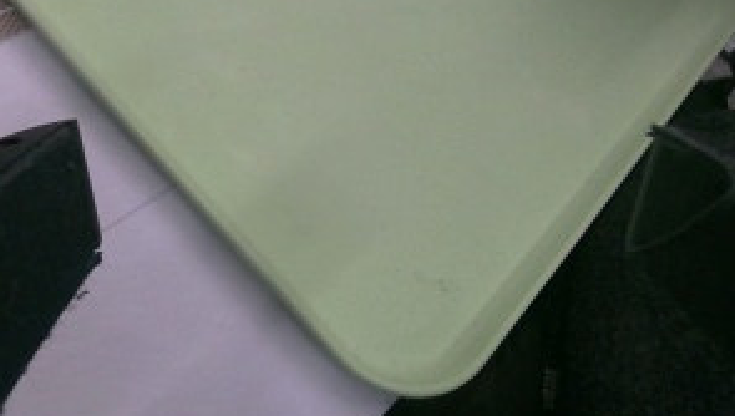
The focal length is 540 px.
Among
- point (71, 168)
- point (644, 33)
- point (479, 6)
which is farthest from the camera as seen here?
point (644, 33)

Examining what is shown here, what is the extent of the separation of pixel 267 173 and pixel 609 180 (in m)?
0.154

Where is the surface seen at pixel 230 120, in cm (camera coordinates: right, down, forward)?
(-5.3, -3.4, 20.6)

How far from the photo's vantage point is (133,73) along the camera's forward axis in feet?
0.661

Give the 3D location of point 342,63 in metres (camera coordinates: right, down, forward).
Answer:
(-0.011, -0.064, 0.237)

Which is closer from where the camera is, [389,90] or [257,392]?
[257,392]

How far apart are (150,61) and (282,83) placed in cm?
5.3

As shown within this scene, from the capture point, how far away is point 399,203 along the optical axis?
21.5 centimetres

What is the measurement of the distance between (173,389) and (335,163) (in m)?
0.101

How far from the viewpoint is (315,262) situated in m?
0.192

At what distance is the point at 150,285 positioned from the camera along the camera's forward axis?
0.567 ft

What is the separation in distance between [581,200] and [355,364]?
131 mm

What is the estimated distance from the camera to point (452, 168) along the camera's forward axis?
231 mm

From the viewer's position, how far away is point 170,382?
162 mm

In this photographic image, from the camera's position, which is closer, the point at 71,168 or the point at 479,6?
the point at 71,168

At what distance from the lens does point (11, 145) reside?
72 millimetres

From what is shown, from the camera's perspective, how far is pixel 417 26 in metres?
0.263

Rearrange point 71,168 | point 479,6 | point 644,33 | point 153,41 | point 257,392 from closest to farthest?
point 71,168 < point 257,392 < point 153,41 < point 479,6 < point 644,33

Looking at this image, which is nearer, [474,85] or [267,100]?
[267,100]

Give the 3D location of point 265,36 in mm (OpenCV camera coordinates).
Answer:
(-45, -75, 231)

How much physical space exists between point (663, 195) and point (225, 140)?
157mm

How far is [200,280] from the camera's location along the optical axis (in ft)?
0.587

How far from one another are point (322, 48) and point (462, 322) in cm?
13.0
